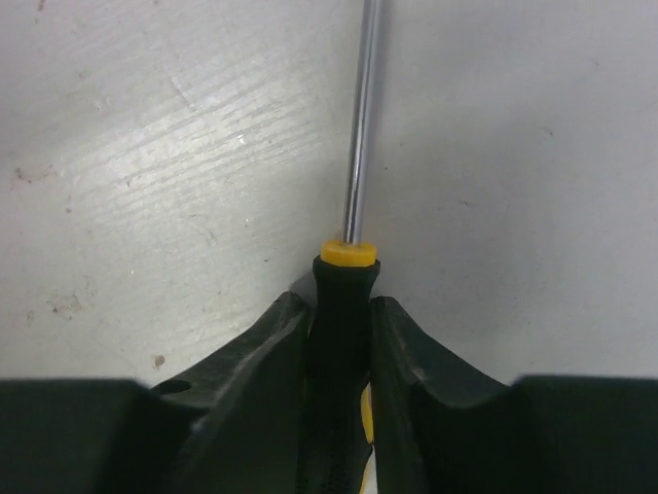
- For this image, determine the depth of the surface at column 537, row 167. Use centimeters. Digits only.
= 12.4
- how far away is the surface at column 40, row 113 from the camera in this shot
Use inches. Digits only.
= 4.9
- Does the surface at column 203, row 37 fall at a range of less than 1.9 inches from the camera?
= No.
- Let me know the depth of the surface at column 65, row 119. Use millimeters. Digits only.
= 124
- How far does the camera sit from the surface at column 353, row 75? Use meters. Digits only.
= 0.119
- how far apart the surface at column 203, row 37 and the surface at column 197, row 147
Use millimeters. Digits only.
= 28
